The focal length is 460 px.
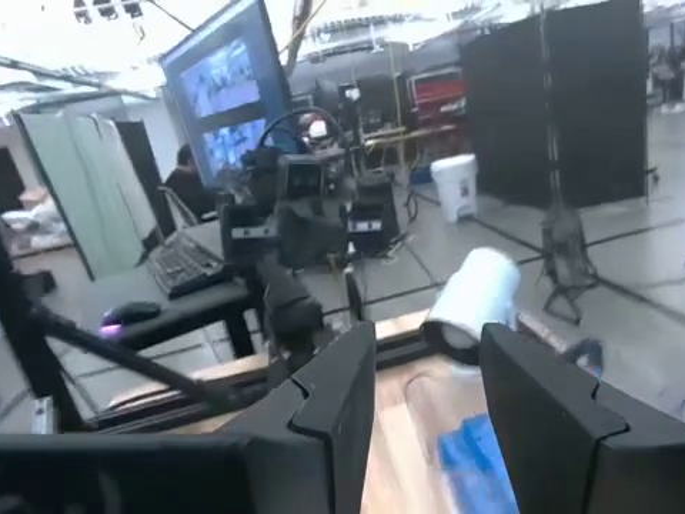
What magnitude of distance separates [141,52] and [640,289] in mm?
4422

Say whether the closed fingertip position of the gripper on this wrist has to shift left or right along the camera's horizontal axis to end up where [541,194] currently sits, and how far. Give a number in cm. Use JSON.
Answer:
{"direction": "right", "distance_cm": 181.9}

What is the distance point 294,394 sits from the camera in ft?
0.232

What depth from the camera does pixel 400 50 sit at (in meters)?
4.448

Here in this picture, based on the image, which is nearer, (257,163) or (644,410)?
(644,410)

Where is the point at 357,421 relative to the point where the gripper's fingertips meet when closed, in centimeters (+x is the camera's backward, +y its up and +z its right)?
(2.9, -0.9, -1.8)

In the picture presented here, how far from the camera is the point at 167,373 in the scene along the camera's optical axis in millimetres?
733

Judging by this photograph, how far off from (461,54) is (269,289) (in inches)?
171.31

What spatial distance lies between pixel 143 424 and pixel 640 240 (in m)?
3.629

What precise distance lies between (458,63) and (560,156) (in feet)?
4.494

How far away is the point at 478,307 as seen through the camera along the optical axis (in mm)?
612

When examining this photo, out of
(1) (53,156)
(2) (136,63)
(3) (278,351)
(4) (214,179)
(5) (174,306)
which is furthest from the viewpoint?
(2) (136,63)

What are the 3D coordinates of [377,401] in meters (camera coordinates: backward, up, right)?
(-0.685, -0.215, 0.053)

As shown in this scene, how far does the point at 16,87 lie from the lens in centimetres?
401.4

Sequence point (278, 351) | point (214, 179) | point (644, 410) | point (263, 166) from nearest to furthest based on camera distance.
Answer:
point (644, 410) < point (263, 166) < point (278, 351) < point (214, 179)

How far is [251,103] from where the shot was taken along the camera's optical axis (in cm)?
108.3

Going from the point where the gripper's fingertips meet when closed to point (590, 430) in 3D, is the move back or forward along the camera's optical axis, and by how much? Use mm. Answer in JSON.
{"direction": "back", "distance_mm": 50}

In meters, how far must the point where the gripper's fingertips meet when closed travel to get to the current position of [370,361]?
0.024

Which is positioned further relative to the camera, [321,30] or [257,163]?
[321,30]

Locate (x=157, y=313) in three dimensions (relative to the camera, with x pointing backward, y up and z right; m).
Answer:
(-1.069, -0.125, -0.407)

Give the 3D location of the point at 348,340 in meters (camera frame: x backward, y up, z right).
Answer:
(-0.095, -0.017, 0.002)

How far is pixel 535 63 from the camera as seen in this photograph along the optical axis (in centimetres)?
381.6

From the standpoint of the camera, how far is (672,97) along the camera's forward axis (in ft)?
13.541

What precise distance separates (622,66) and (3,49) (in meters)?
5.025

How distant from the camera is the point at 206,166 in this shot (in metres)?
1.432

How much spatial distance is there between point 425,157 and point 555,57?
1508mm

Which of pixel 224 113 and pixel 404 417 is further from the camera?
pixel 224 113
